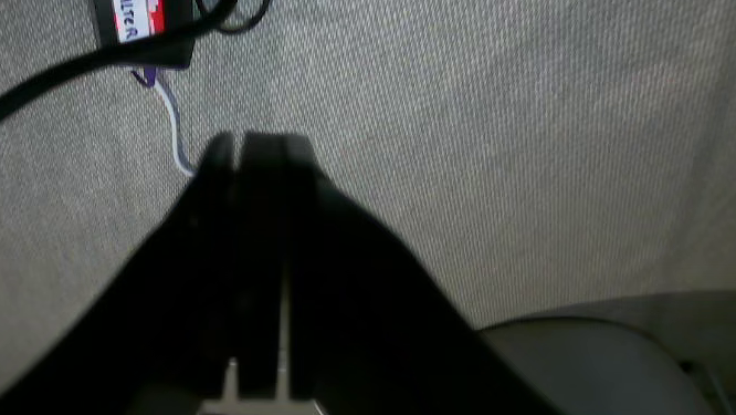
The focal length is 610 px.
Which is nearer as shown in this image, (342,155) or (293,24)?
(293,24)

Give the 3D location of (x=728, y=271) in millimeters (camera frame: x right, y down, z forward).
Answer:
(548, 102, 1036)

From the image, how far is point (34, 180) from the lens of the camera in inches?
29.40

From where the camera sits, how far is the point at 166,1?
19.95 inches

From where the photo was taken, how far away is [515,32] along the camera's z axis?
68.8cm

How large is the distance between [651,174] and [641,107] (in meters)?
0.121

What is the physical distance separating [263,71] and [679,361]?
984 millimetres

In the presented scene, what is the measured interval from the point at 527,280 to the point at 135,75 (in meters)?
0.668

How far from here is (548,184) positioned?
0.853 meters

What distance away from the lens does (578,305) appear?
1068 mm

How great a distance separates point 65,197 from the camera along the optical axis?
774 millimetres

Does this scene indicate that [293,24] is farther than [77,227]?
No

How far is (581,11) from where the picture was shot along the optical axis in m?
0.680

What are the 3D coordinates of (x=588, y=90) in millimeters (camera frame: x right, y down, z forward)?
(247, -133, 754)

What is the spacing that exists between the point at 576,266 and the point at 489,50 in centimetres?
43.0

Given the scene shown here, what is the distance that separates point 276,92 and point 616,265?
606mm

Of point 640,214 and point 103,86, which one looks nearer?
point 103,86

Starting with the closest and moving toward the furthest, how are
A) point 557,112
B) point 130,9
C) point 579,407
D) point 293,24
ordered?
point 130,9 < point 293,24 < point 557,112 < point 579,407

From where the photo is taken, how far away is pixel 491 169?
0.824 m

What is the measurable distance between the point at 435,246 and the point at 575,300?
0.956 feet

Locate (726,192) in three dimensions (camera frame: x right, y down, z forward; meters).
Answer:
(0.473, -0.019, 0.904)

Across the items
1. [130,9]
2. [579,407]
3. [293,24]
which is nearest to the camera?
[130,9]

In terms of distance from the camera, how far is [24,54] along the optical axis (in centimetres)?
63.0
